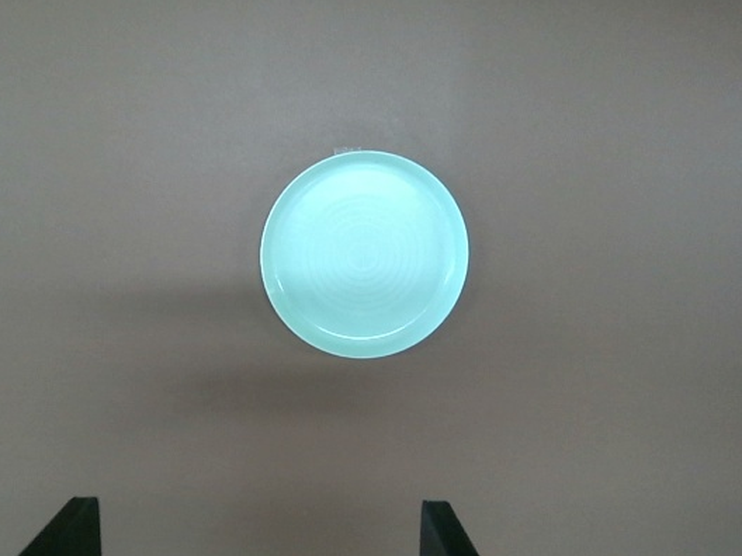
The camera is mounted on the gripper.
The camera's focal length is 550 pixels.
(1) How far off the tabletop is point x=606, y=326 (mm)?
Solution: 0mm
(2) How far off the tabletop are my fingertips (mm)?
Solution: 346mm
